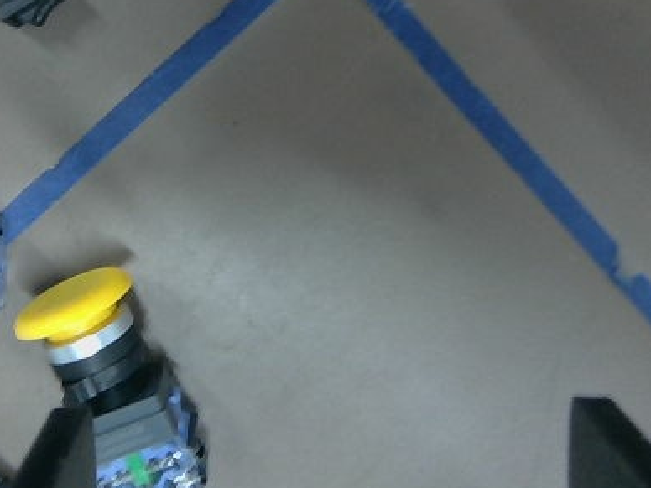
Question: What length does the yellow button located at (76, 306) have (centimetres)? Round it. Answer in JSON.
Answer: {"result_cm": 4}

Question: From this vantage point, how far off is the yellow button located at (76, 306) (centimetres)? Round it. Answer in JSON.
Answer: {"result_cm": 24}

